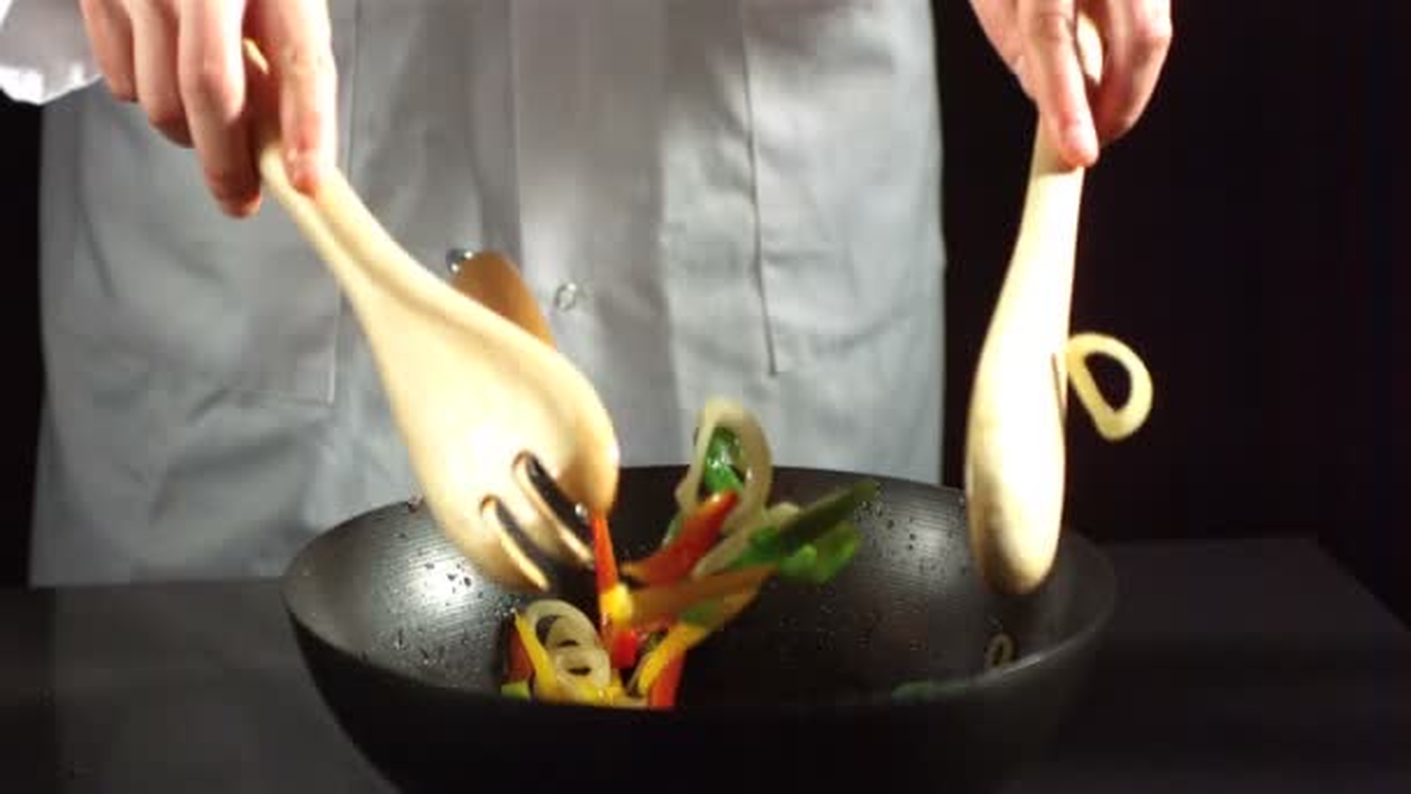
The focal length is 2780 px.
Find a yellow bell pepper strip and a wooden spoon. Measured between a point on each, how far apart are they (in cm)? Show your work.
Yellow bell pepper strip: at (685, 595), depth ~ 115.4 cm
Wooden spoon: at (1026, 379), depth ~ 116.1 cm
Offset across the image ~ 16.8 cm
Depth offset = 116.1 - 115.4 = 0.7 cm
Total distance = sqrt(offset across the image**2 + depth offset**2) = sqrt(16.8**2 + 0.7**2) = 16.8 cm
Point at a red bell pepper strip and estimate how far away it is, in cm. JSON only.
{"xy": [685, 544], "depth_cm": 117.3}
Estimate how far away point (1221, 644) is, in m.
1.427
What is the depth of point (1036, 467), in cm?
114.4
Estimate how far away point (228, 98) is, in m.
1.220
